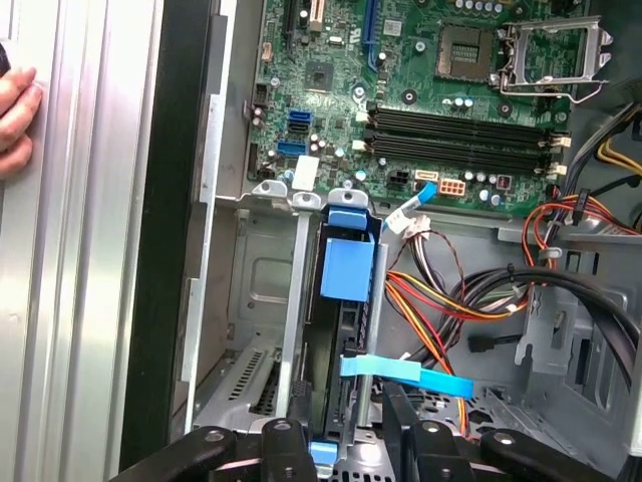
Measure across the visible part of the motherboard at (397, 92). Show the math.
Physical size ≈ 24.6 cm
Endpoints: (256, 78), (569, 110)
Apparent size = sqrt((569 - 256)^2 + (110 - 78)^2) = 315 px
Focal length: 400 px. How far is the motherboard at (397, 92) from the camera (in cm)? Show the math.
Depth = focal length * physical size / apparent size = 400 * 24.6 / 315 = 31.2 cm
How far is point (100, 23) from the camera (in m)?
0.330
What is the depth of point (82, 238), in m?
0.338
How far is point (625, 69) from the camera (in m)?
0.264
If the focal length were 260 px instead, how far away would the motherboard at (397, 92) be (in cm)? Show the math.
Depth = focal length * physical size / apparent size = 260 * 24.6 / 315 = 20.3 cm
